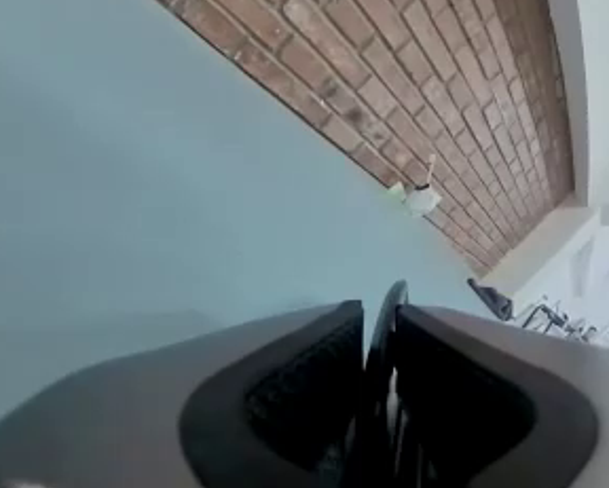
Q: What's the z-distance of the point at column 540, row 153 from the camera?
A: 1.038 m
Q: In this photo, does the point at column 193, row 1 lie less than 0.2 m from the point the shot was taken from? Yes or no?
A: no
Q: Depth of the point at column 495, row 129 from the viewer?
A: 0.842 m
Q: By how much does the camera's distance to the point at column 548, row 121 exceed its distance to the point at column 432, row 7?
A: 0.410 m
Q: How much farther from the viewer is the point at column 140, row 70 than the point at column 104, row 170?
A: 0.083 m
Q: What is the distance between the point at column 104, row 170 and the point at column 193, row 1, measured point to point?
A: 0.416 m
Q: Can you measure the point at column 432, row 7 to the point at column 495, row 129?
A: 0.512 m
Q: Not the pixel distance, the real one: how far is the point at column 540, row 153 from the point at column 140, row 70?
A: 1.374 m
